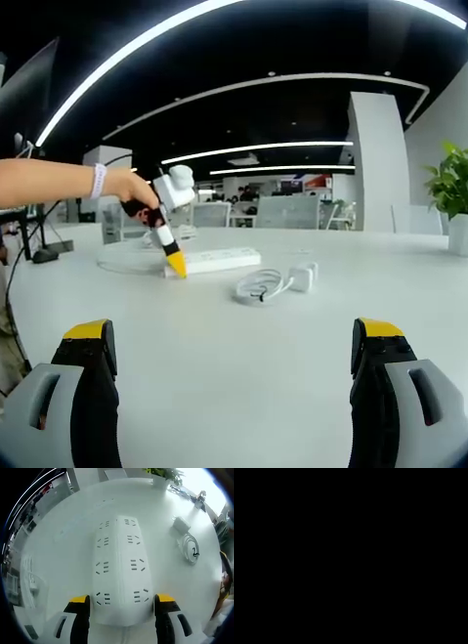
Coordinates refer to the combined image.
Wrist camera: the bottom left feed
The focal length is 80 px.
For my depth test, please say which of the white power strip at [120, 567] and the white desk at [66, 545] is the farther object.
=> white desk
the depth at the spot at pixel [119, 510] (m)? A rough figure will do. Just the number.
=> 0.20
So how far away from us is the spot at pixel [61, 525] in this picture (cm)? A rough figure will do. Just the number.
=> 21
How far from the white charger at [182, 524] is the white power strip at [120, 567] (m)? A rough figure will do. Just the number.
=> 0.20
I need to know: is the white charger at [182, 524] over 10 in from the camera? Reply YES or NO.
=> NO
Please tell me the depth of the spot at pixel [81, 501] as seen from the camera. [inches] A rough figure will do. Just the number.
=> 11
